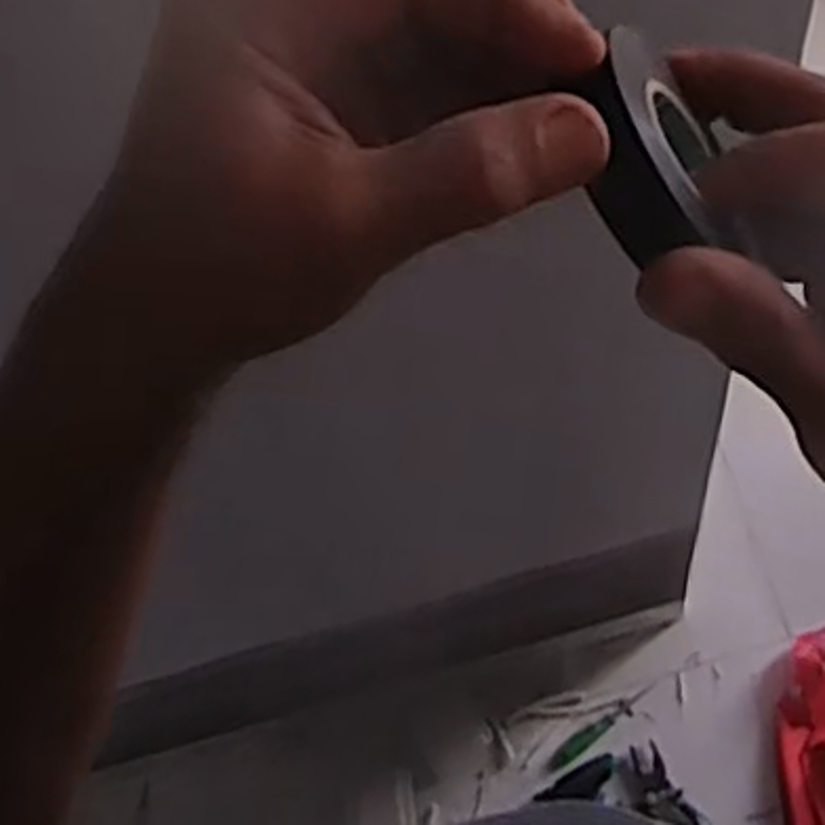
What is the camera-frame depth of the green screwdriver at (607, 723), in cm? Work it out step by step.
Edges: (546, 771), (659, 681)
Physical span parallel to the image plane ~ 17.5 cm
Apparent span = sqrt((659 - 546)**2 + (771 - 681)**2) = 144 px
Focal length ~ 1270 px
Distance from the camera = focal length * physical span / apparent span = 1270 * 17.5 / 144 = 154.3 cm
